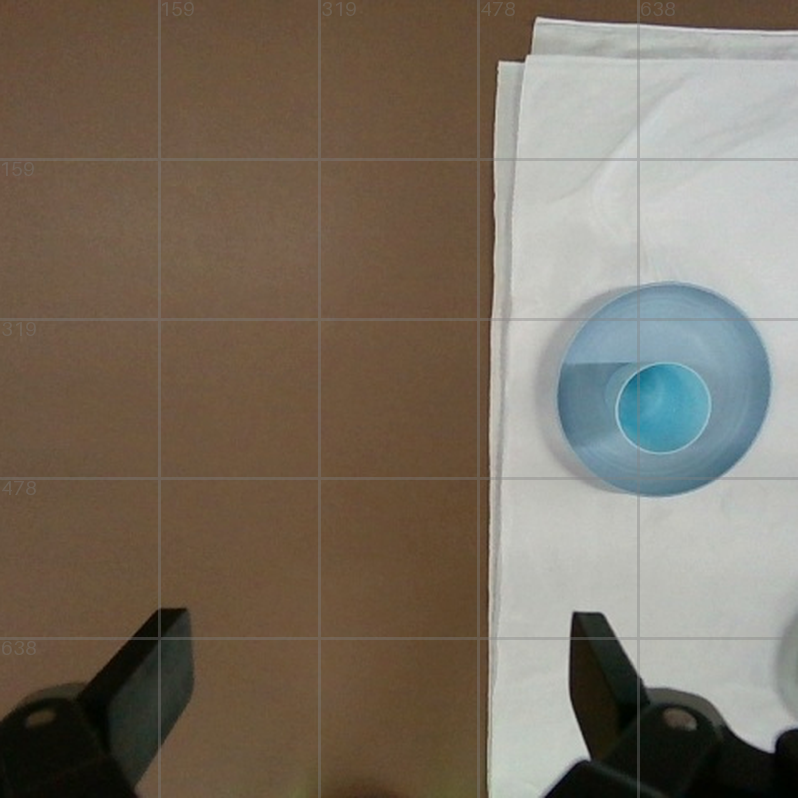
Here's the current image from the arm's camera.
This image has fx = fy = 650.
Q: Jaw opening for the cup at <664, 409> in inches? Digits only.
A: 3
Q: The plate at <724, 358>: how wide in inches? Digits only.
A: 8
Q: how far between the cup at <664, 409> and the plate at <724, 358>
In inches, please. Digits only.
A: 3
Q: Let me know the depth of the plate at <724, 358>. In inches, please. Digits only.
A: 24
